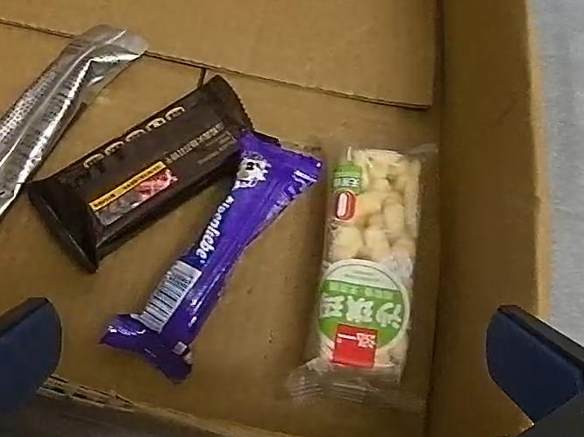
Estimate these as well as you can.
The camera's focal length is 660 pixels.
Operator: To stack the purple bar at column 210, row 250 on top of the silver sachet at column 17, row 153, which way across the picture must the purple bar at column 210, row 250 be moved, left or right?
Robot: left
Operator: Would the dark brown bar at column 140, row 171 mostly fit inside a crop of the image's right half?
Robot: no
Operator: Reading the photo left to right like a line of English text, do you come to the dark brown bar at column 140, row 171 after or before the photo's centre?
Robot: before
